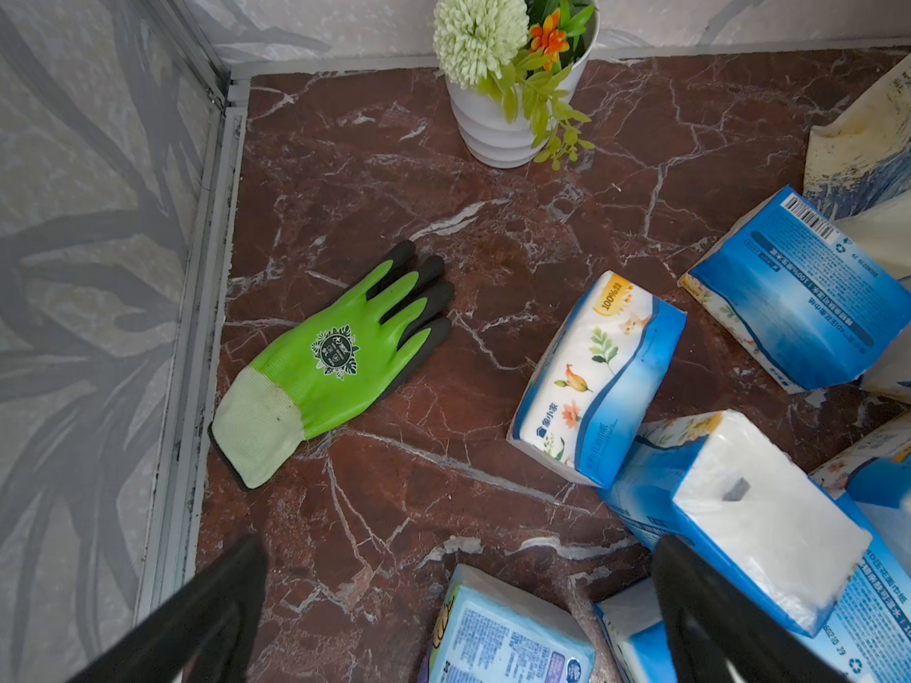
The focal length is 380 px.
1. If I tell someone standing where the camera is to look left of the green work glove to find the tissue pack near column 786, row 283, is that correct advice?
no
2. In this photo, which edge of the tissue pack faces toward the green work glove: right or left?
left
